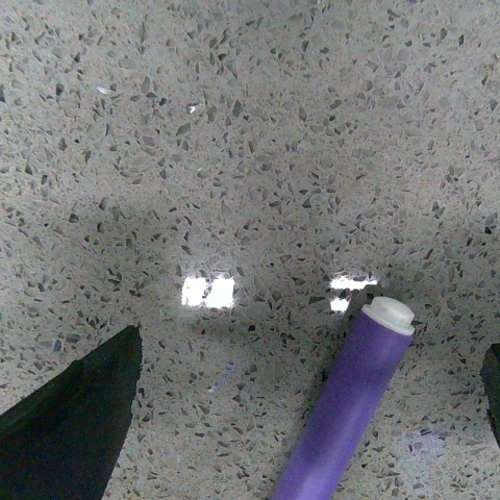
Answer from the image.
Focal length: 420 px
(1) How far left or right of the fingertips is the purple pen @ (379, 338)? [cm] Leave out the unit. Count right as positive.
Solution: 1.9
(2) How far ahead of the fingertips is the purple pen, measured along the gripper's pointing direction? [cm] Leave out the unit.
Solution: 0.6
